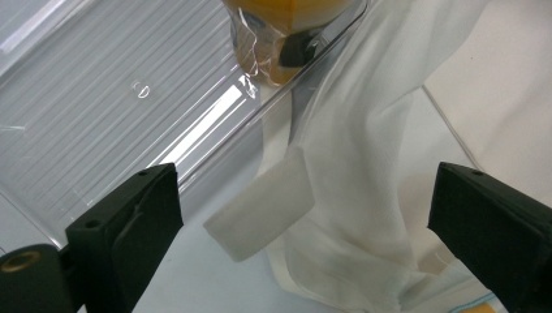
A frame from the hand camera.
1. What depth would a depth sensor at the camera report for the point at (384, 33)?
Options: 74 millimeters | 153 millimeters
153 millimeters
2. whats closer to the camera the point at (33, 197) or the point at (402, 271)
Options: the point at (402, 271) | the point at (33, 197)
the point at (402, 271)
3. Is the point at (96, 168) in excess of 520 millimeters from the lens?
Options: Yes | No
No
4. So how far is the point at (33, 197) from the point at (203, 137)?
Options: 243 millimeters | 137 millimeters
137 millimeters
